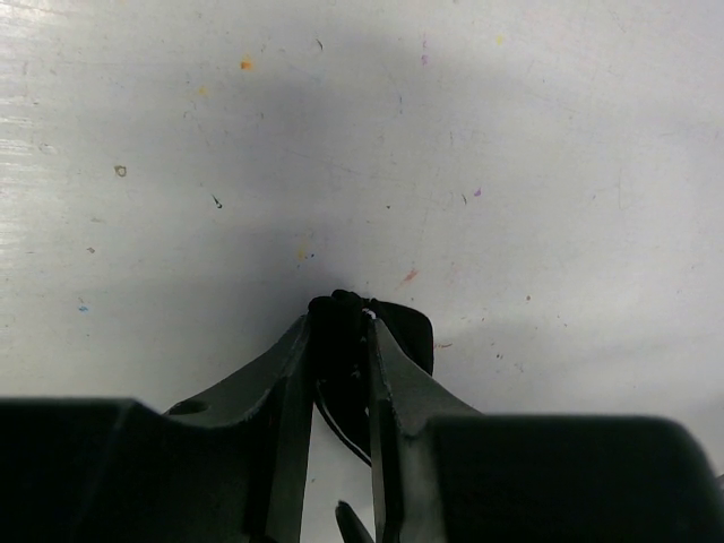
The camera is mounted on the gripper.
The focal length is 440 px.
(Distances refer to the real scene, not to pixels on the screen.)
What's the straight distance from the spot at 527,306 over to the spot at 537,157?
3 inches
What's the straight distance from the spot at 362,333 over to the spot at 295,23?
4 inches
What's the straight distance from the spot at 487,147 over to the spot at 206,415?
6 inches
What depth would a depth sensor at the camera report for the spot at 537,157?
7 inches
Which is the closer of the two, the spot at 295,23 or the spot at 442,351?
the spot at 295,23
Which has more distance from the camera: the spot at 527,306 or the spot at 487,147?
the spot at 527,306
